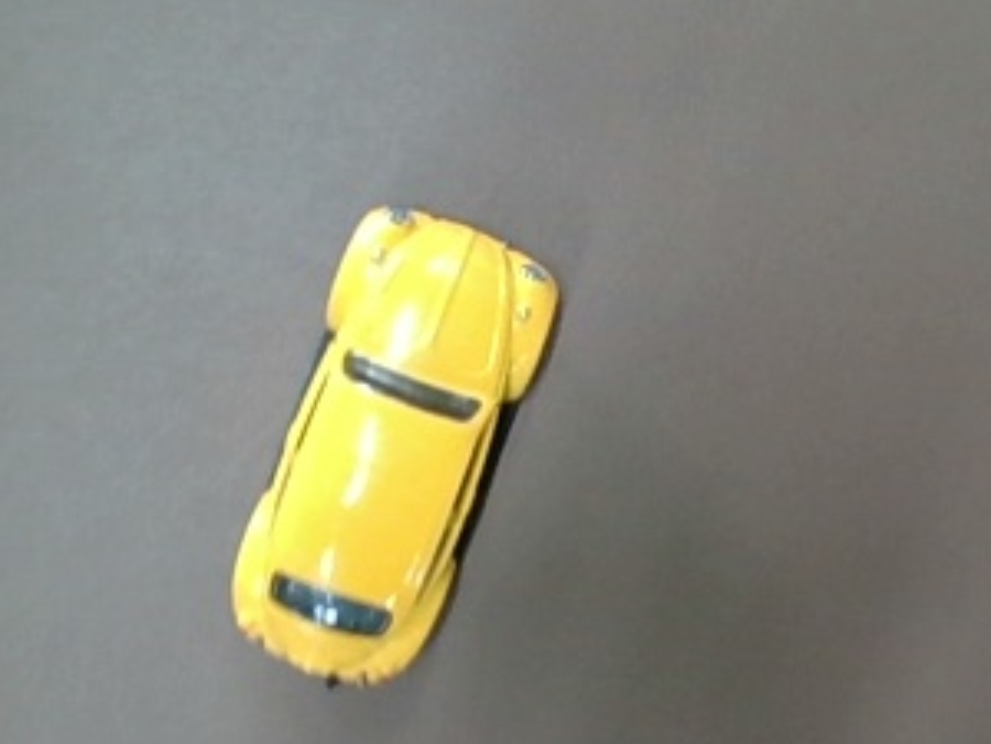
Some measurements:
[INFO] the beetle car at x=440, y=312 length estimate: 4.1 inches.
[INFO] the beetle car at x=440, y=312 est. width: 1.7 inches.
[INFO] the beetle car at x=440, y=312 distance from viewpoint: 10.6 inches.
